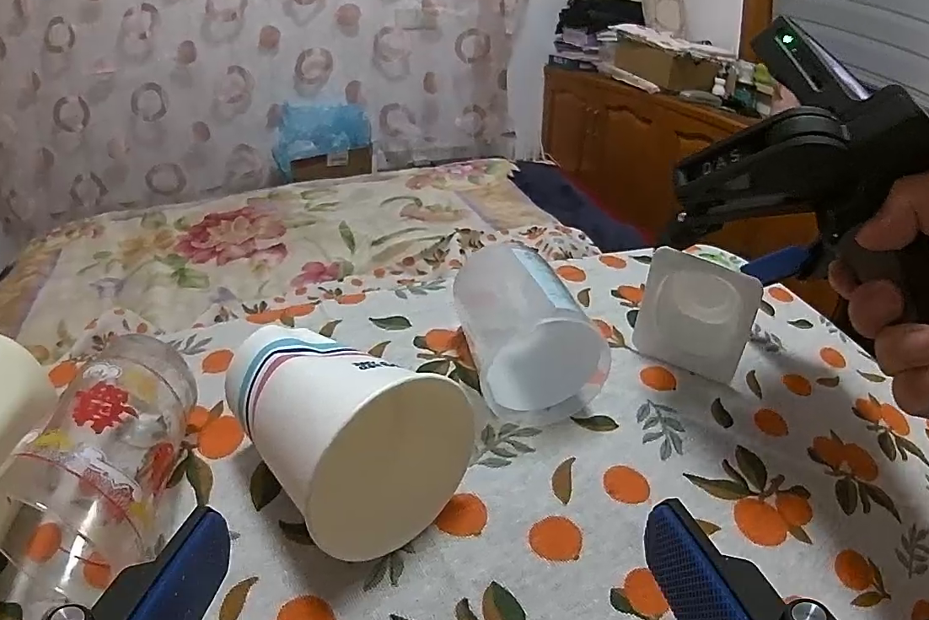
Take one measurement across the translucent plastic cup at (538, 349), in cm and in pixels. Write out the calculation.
Actual size ≈ 9.0 cm
Edge pixels: (506, 245), (561, 419)
Size in the image = √((561 − 506)² + (419 − 245)²) = 182 px
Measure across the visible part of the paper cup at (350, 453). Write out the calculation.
Actual size ≈ 9.0 cm
Edge pixels: (234, 414), (454, 489)
Size in the image = √((454 − 234)² + (489 − 414)²) = 232 px
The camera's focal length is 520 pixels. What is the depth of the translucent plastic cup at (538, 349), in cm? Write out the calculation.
Depth = focal length × actual size ÷ size in the image = 520 × 9.0 ÷ 182 = 25.7 cm
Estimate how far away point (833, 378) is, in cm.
26.1
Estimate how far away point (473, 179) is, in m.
1.34
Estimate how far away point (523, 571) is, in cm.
17.7
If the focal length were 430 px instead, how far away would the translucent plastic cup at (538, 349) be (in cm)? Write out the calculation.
Depth = focal length × actual size ÷ size in the image = 430 × 9.0 ÷ 182 = 21.3 cm
